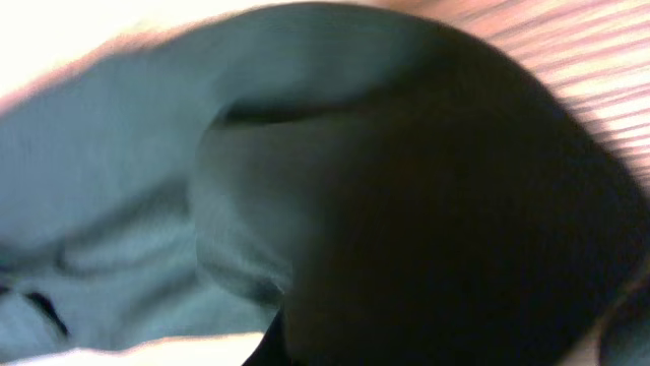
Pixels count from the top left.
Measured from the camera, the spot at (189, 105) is 16.0 centimetres away.
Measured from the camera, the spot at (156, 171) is 18.8 centimetres away.
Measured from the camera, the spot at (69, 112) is 18.1 centimetres away.
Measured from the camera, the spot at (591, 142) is 12.3 centimetres away.
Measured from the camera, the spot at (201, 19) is 13.3 centimetres away.
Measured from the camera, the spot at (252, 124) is 15.7 centimetres away.
